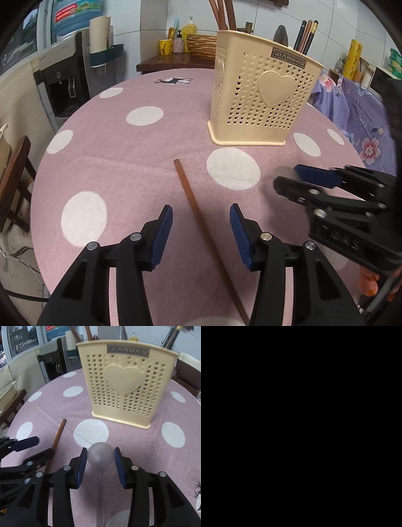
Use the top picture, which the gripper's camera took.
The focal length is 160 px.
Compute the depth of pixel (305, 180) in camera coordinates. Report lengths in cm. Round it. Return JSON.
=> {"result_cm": 14}
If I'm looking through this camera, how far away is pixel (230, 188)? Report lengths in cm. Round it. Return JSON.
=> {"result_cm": 17}
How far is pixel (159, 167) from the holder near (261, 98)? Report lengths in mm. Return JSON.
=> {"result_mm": 153}
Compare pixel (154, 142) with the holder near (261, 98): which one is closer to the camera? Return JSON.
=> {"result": "holder near (261, 98)"}
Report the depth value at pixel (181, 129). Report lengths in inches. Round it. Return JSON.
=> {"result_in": 9}
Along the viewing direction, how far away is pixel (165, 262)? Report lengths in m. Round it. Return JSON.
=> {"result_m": 0.12}
